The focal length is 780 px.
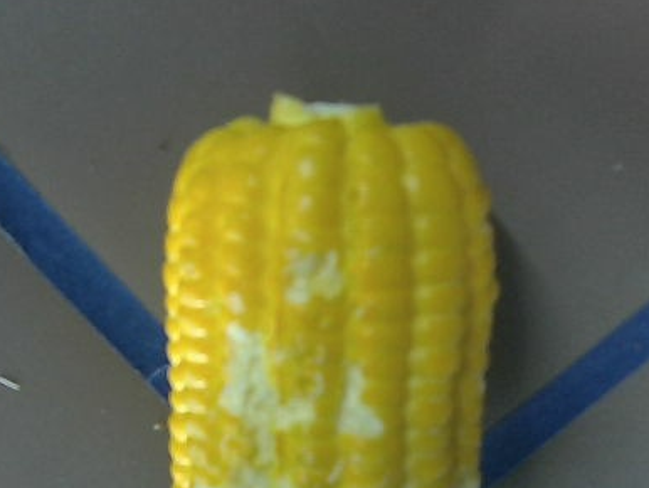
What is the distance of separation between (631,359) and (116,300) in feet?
0.339

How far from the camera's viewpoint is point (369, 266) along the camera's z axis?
0.105 metres

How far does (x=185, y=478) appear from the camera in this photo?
0.116 meters

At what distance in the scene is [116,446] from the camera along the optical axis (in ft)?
0.495

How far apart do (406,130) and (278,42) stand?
0.040 meters

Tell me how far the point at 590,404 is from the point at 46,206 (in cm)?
11.5

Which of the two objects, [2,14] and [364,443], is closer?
[364,443]

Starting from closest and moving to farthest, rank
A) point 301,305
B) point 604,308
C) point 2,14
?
point 301,305, point 2,14, point 604,308

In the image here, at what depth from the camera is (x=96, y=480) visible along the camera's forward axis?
5.96 inches

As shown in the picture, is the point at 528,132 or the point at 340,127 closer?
the point at 340,127

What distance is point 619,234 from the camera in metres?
0.158

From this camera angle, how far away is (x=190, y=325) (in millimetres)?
110

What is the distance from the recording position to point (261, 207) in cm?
10.7

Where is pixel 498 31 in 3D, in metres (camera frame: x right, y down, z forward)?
(0.031, -0.038, 0.149)

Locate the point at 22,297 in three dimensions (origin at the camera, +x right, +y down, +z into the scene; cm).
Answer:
(-5.7, 1.0, 14.4)

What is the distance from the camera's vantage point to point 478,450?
0.387ft

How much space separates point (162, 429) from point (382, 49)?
84 millimetres

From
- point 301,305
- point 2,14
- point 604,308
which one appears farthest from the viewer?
point 604,308

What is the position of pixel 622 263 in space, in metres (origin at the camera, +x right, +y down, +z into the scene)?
(0.058, 0.004, 0.159)

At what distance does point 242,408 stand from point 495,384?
6.9cm

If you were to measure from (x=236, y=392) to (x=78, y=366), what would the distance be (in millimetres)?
53

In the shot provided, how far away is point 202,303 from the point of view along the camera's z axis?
0.357 feet
